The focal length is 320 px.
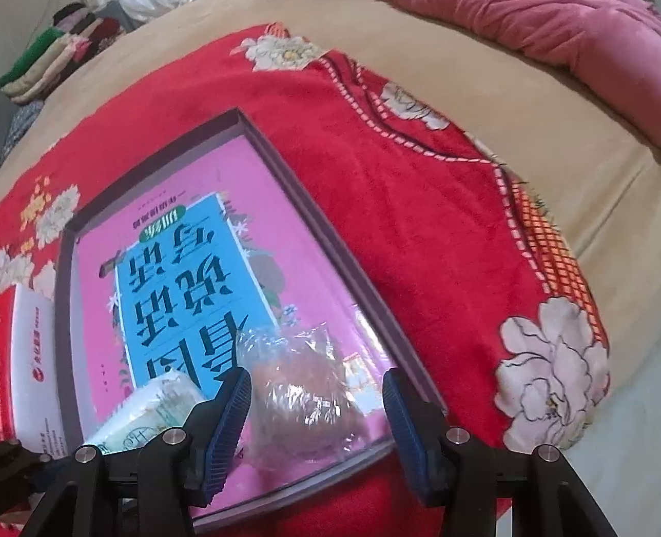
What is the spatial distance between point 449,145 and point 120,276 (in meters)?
0.292

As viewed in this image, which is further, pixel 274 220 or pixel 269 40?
pixel 269 40

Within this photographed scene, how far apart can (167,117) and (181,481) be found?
0.425 metres

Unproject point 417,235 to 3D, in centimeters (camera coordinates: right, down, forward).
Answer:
(5.4, -2.1, 19.3)

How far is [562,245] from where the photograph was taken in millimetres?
166

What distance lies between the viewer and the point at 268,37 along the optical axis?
0.430m

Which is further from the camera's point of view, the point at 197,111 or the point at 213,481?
the point at 197,111

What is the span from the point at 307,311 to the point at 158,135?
1.049 feet

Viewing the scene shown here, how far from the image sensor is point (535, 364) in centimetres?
14.4

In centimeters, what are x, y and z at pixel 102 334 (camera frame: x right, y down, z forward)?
(-18.6, 5.0, 20.6)

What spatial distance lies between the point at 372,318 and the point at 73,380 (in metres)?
0.231

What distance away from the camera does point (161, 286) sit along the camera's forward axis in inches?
8.49

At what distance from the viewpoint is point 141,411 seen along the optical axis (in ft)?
0.396

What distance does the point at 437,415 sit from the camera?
85 millimetres

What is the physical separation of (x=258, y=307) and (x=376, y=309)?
0.077 meters

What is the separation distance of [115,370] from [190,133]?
224 millimetres

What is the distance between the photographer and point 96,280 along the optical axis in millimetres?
235

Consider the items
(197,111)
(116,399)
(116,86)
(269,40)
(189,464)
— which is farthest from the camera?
(116,86)

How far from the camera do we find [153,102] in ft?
1.251

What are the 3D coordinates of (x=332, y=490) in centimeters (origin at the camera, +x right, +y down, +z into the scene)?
(0.2, 11.5, 13.6)

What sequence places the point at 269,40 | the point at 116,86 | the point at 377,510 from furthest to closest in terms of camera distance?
the point at 116,86
the point at 269,40
the point at 377,510

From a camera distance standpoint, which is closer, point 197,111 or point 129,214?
point 129,214

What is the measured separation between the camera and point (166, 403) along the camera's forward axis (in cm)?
12.8
